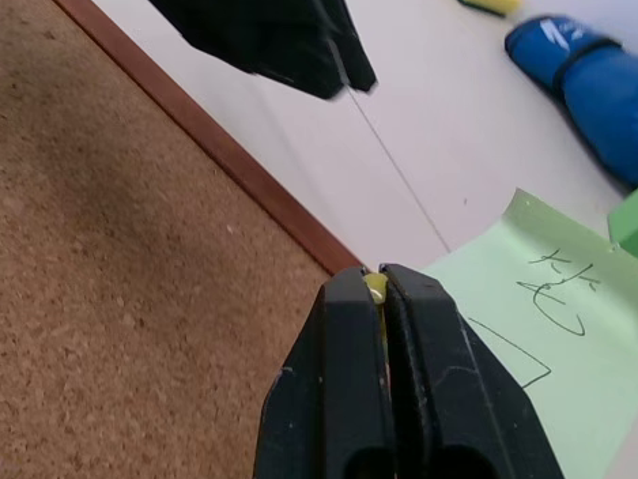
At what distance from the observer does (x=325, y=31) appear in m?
0.112

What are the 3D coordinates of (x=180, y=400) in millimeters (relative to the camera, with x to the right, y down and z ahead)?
(-40, 46, 152)

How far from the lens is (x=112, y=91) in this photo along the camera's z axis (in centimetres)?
22.4

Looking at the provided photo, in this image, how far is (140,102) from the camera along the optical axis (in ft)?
0.748

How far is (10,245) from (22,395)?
0.156 feet

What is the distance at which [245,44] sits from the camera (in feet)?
0.384

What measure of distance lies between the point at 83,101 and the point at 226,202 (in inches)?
2.75

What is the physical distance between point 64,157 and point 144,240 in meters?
0.043

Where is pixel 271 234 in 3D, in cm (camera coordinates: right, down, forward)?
(-1.9, -0.2, 21.5)

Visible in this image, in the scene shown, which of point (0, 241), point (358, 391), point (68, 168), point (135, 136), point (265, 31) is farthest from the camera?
point (135, 136)

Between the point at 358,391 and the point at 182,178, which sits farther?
the point at 182,178

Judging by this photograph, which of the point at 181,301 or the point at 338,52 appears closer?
the point at 338,52

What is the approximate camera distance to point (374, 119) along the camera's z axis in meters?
0.350

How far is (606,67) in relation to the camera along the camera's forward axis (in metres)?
0.498

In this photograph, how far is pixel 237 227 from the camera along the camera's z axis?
20.8cm

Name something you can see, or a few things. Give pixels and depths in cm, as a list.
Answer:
- yellow pushpin (374,285): 8.8 cm

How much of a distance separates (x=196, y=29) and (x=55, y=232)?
0.086 meters

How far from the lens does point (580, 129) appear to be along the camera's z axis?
52.5 cm
